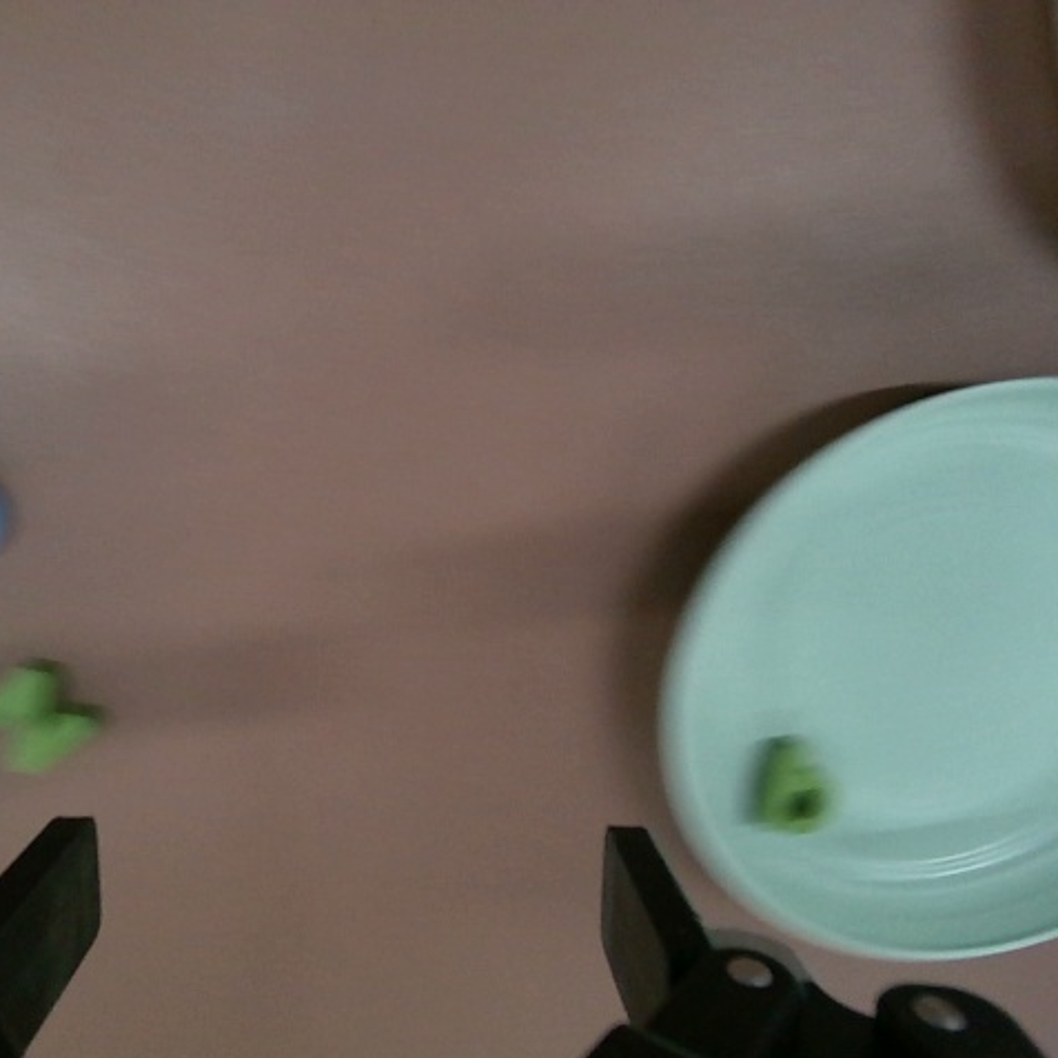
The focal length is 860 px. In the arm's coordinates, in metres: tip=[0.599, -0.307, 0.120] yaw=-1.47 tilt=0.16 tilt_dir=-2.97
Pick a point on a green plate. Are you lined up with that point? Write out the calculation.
Green plate: pixel (899, 619)
Spot straight below the gripper: (369, 639)
Offset right in the picture ≈ 0.171 m
Offset up in the picture ≈ 0.005 m
Picture right, in the arm's axes = (cos(yaw), sin(yaw)) = (cos(-1.47), sin(-1.47)) = (0.101, -0.995)
Picture up, in the arm's axes = (-sin(yaw), cos(yaw)) = (0.995, 0.101)
Move = offset right × picture right + offset up × picture up = 0.171 × (0.101, -0.995) + 0.005 × (0.995, 0.101) = (0.022, -0.170) m
New position = tip + move = (0.599, -0.307) + (0.022, -0.170) = (0.621, -0.477) m
Length of the move = √(0.022² + (-0.170)²) = 0.171 m
Lined up (within 0.02 m)? 0.171 ≥ 0.02, so no
